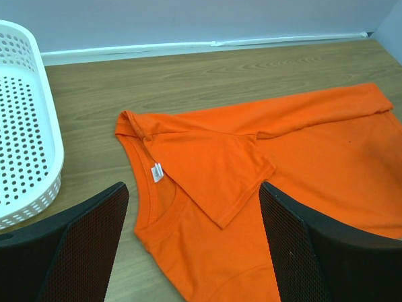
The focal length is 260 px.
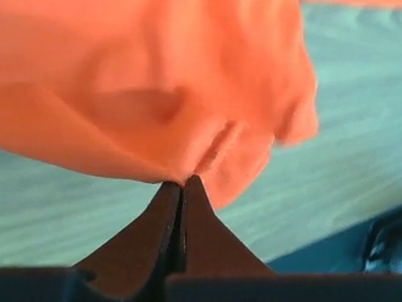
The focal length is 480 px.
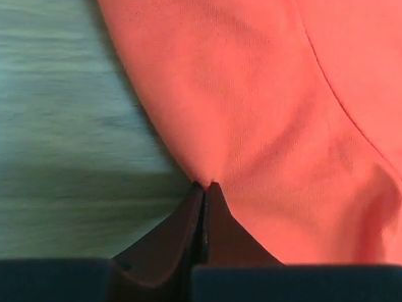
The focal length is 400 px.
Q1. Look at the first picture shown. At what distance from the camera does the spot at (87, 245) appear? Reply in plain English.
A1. The camera sees the spot at (87, 245) at a depth of 10.0 cm.

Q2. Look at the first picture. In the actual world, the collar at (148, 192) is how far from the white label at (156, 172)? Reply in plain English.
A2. From the collar at (148, 192) to the white label at (156, 172) it is 3.6 cm.

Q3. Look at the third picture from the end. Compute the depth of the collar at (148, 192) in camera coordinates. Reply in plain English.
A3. Seen from the camera, the collar at (148, 192) lies at a depth of 40.6 cm.

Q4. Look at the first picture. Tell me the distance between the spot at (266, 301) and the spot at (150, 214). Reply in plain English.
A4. The distance from the spot at (266, 301) to the spot at (150, 214) is 20.2 cm.

